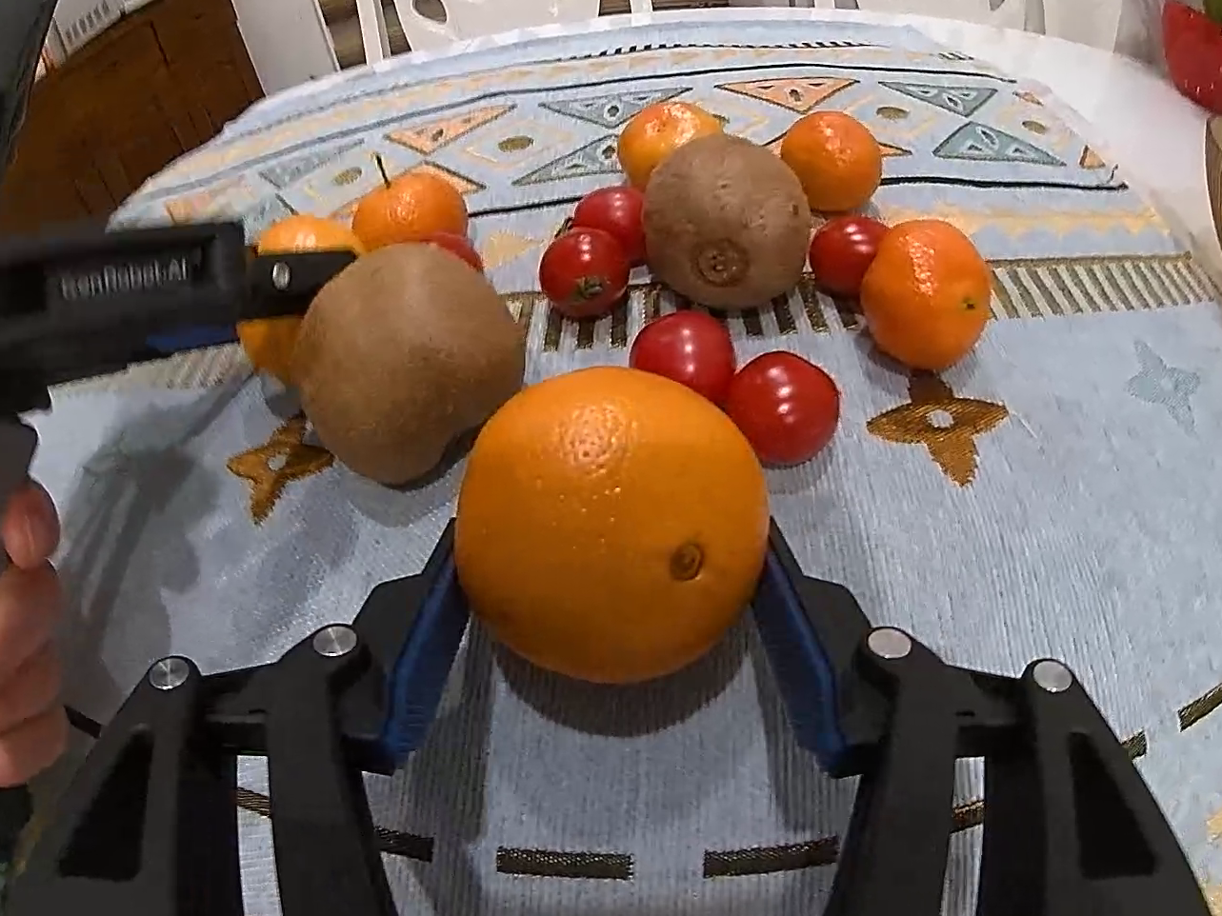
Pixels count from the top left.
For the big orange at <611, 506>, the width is 5.5cm.
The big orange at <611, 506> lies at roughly 8.7cm from the camera.
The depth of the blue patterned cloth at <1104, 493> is 11.8cm.
